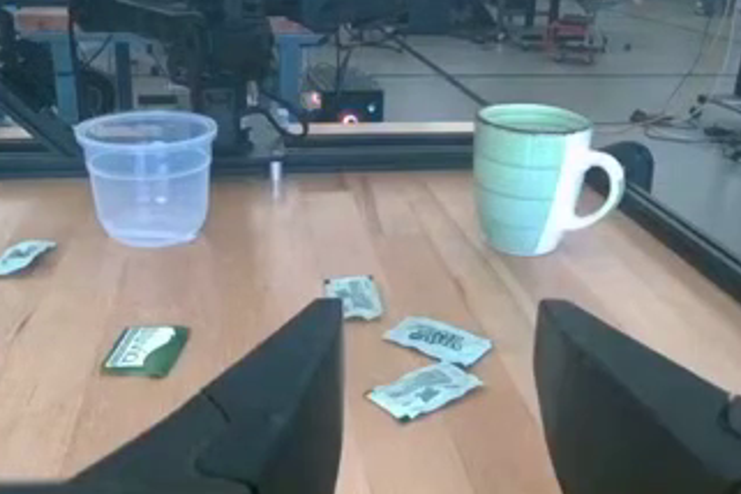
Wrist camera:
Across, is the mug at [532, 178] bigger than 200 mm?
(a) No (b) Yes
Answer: a
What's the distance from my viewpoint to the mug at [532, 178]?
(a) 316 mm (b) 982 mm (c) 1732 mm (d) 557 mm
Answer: d
